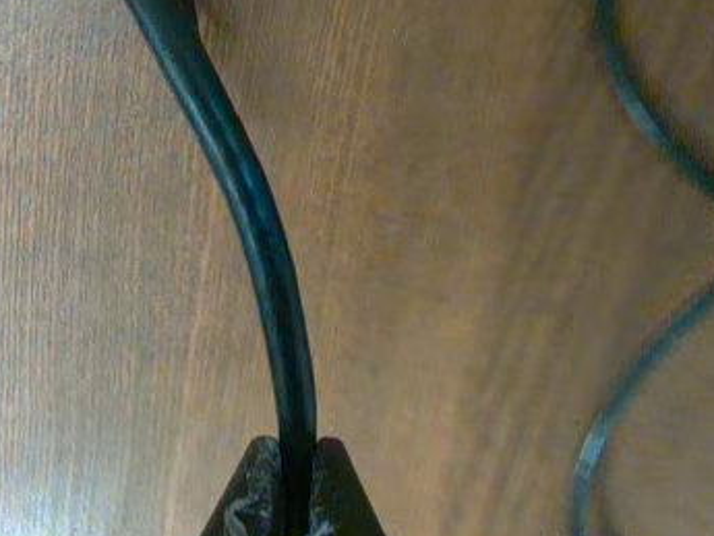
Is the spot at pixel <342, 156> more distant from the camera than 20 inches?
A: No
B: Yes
A: No

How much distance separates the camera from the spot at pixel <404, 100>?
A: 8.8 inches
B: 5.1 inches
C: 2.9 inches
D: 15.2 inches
A: 8.8 inches

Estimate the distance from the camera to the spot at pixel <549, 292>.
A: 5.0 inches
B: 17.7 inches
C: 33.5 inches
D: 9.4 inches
D: 9.4 inches

